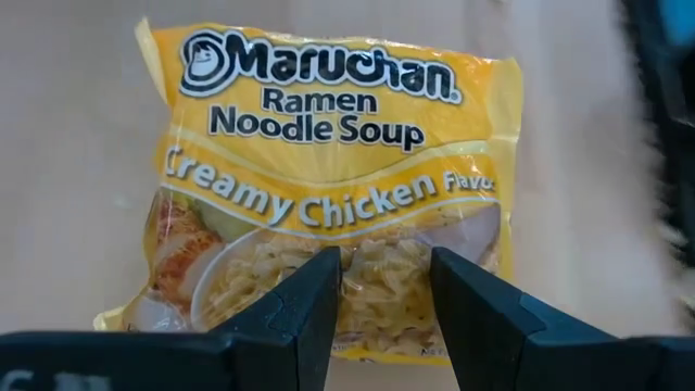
Q: If I drew a straight line from the surface at <108, 23> to the surface at <653, 40>, how long would it be (cm)? Leave out the unit.
A: 26.1
Q: Between the surface at <162, 239> and the surface at <108, 23>, how much farther out is the latter (cm)? Leave out the unit.
A: 5.8
Q: the depth at the surface at <177, 152> (cm)? Leave out the unit.
A: 10.3
Q: distance camera the surface at <158, 322>
Answer in cm. Leave out the unit.
A: 10.1
Q: depth from camera for the surface at <651, 202>
Answer in cm. Leave out the unit.
A: 14.9
Q: hey which is further back, the surface at <653, 40> or the surface at <237, 72>
A: surface at <653, 40>
